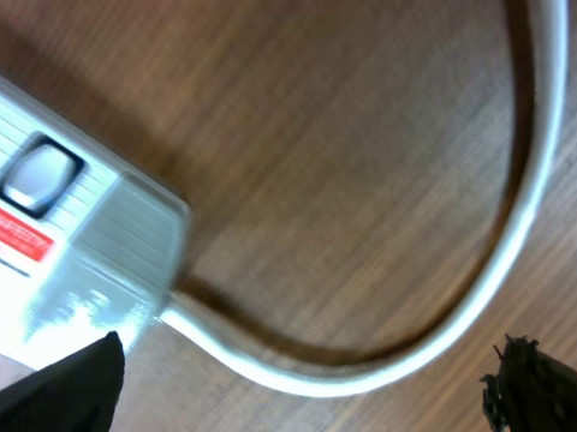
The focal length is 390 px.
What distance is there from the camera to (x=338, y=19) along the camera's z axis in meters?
0.128

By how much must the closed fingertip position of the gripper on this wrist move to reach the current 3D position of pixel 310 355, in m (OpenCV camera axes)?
(0.004, 0.022, 0.063)

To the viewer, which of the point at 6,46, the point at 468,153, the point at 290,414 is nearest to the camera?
the point at 6,46

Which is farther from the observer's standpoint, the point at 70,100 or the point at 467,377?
the point at 467,377

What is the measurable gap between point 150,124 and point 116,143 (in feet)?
0.043

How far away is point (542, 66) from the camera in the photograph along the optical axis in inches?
5.42

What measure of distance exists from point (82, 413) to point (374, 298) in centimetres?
10.6

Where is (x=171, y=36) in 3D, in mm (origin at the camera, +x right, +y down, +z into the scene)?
(-37, -57, 125)

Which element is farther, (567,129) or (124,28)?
(567,129)

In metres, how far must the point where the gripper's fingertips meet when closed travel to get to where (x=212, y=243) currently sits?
0.064

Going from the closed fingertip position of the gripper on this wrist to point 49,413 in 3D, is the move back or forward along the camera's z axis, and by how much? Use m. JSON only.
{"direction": "back", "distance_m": 0.023}

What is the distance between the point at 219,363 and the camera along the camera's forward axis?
0.156 metres

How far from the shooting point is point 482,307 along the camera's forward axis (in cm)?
15.9

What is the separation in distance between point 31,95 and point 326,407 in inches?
6.27

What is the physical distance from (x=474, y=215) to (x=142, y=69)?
0.429 ft

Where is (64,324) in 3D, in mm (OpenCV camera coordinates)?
(-67, 32, 120)

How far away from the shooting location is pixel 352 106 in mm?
135

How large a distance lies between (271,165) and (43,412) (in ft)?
0.305

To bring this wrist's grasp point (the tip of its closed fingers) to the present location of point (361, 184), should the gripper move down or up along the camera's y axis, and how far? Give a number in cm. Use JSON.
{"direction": "up", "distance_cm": 4.6}

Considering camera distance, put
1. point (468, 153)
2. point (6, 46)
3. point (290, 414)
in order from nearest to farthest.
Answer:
point (6, 46) → point (468, 153) → point (290, 414)

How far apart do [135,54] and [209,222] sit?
0.194 ft

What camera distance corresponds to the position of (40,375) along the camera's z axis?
0.242 ft

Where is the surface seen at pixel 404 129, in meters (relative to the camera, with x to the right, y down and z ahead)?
(0.042, -0.032, 0.139)

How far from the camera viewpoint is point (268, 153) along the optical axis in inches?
5.38

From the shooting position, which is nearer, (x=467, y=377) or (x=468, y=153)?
(x=468, y=153)

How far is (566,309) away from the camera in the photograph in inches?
6.52

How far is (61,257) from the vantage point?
11.4cm
